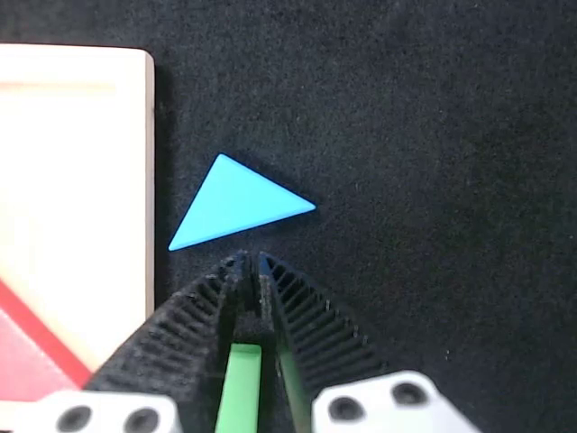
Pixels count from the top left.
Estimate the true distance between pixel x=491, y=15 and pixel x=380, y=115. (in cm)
About 4.8cm.

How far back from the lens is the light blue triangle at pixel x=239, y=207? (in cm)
Roughly 12.5cm from the viewpoint.

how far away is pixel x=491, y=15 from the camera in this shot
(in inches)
About 5.2in from the camera.

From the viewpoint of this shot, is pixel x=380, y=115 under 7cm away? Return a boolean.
False

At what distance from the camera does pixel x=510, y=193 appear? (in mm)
Its depth is about 135mm.

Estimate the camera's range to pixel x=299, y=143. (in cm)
Depth: 13.3cm.

